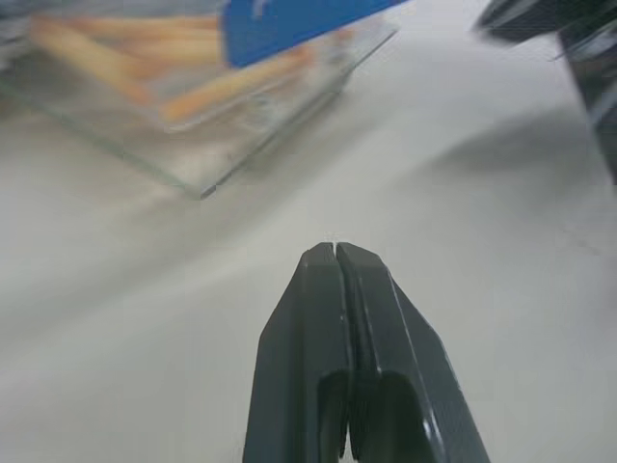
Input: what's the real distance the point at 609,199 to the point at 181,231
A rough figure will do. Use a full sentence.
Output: The Euclidean distance from the point at 609,199 to the point at 181,231 measures 237 mm.
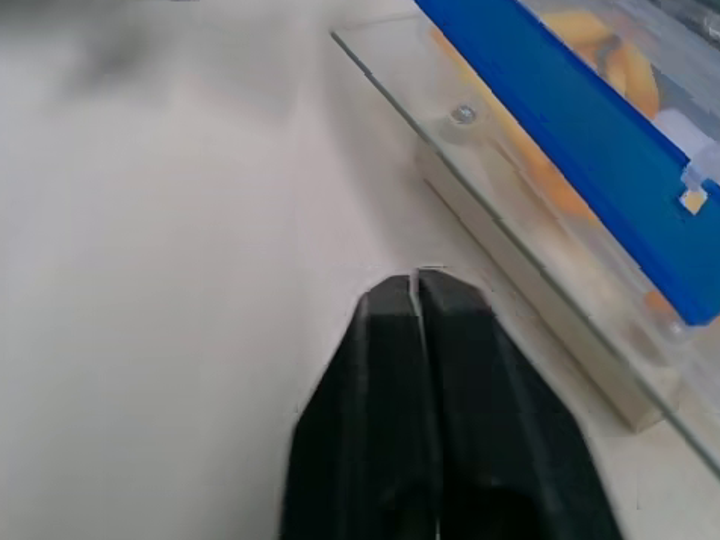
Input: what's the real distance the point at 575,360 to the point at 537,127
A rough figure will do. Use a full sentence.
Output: The Euclidean distance from the point at 575,360 to the point at 537,127 measures 69 mm.
